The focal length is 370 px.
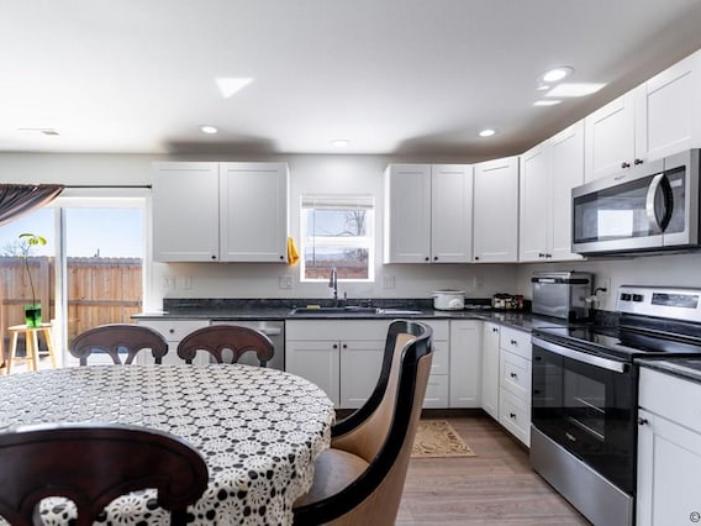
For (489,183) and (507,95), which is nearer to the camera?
(507,95)

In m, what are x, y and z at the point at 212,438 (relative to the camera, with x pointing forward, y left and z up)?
(0.98, 0.37, -0.48)

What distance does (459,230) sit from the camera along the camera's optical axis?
3352 mm

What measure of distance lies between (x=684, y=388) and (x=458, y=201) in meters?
2.24

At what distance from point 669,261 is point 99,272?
4611mm

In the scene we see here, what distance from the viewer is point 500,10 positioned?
5.40 ft

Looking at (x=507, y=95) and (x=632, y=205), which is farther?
(x=507, y=95)

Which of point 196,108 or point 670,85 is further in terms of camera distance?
point 196,108

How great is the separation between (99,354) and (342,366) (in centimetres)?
254

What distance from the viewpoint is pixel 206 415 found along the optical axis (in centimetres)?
114

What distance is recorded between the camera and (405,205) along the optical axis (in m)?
3.34

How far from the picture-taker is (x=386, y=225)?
3467 millimetres

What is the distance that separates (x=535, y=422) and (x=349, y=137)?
100 inches

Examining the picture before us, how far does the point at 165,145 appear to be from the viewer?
3.35 m

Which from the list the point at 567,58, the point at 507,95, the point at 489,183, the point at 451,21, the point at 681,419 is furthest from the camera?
the point at 489,183

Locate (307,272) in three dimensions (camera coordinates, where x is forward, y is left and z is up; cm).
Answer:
(367, 43, -9)

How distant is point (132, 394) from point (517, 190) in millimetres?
3072

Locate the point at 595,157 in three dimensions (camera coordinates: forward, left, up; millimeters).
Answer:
(2275, -1516, 653)

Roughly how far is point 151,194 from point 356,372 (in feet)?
8.51

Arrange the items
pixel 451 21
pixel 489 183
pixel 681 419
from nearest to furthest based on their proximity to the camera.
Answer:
pixel 681 419
pixel 451 21
pixel 489 183

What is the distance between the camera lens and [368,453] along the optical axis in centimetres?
148

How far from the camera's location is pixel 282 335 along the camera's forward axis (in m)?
2.96

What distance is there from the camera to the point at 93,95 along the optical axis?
7.85 feet
